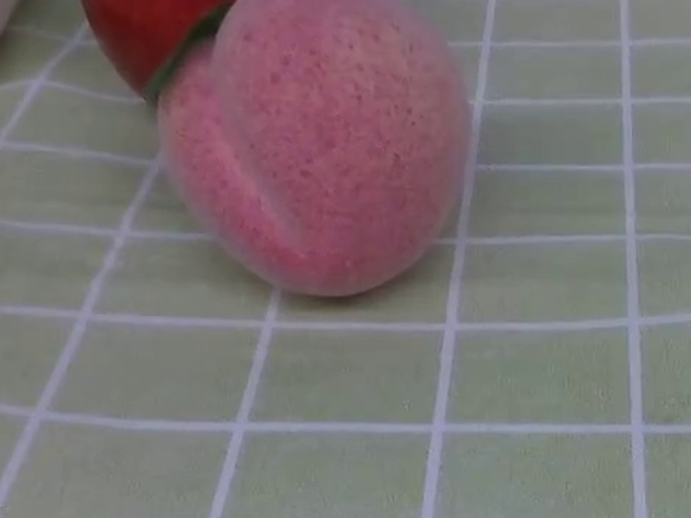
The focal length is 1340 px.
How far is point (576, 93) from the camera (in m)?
0.44
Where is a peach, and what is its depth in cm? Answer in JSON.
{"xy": [313, 106], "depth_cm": 31.7}
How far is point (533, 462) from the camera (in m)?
0.31
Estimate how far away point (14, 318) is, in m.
0.35
